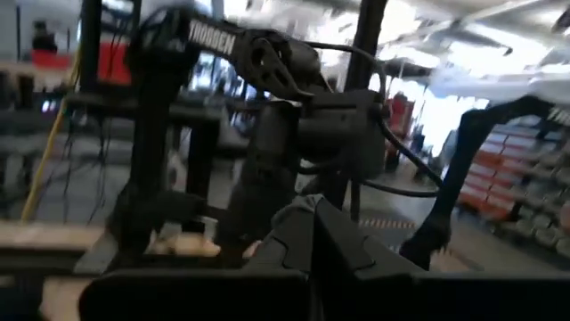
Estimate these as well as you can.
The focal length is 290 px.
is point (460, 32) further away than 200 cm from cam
yes
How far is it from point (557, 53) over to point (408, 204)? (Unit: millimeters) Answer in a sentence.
Point (557, 53) and point (408, 204) sit about 2874 mm from each other.
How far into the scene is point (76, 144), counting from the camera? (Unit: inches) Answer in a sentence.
Point (76, 144) sits 78.7 in from the camera.
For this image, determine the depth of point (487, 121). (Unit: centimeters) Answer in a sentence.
Point (487, 121) sits 55.6 cm from the camera.
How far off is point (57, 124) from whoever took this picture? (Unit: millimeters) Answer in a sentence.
Measured from the camera, point (57, 124) is 886 mm away.
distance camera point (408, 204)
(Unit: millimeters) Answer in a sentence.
Seen from the camera, point (408, 204) lies at a depth of 3776 mm.
